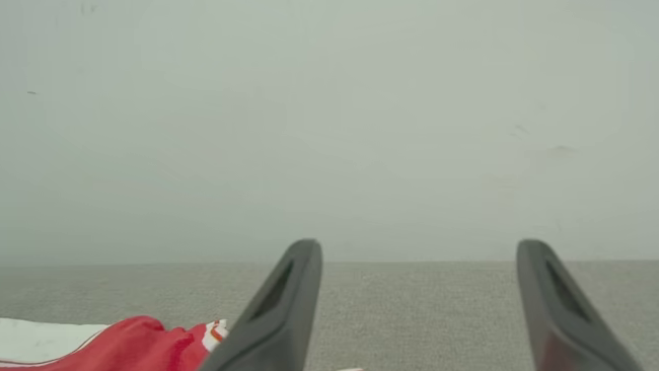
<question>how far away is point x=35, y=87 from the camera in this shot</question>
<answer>26.7 inches</answer>
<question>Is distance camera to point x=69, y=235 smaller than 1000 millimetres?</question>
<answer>yes</answer>
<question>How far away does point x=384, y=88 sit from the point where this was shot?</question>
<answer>22.9 inches</answer>
